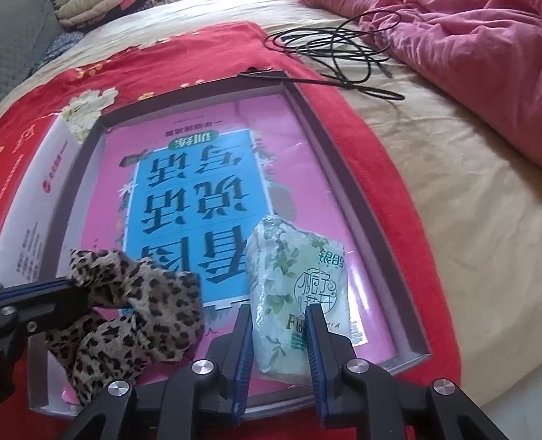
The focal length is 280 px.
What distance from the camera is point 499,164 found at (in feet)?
0.765

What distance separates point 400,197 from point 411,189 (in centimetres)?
3.2

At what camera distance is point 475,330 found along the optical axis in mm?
141

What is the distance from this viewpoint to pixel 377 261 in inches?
6.10

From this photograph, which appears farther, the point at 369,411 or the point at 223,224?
the point at 223,224

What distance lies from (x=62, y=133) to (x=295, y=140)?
22.3 cm

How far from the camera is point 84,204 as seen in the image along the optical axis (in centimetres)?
22.4

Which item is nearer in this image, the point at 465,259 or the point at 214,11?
the point at 465,259

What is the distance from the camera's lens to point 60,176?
196 mm

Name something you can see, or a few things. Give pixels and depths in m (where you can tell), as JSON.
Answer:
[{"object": "beige bed", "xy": [493, 211], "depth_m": 0.195}, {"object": "rumpled pink duvet", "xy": [516, 42]}, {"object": "shallow dark-rimmed box", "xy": [361, 197], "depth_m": 0.165}, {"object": "green-and-white tissue pack", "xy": [297, 292], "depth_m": 0.124}]

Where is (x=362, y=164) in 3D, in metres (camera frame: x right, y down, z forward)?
(0.071, -0.045, 0.210)

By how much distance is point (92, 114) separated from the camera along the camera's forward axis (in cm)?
35.1

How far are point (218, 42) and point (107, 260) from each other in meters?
0.525

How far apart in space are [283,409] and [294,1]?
1213 mm

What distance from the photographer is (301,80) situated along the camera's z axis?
0.283 meters

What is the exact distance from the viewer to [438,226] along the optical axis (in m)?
0.190

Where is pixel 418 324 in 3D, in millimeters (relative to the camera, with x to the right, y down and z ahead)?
(69, 48, 113)

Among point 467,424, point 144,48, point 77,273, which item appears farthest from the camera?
point 144,48
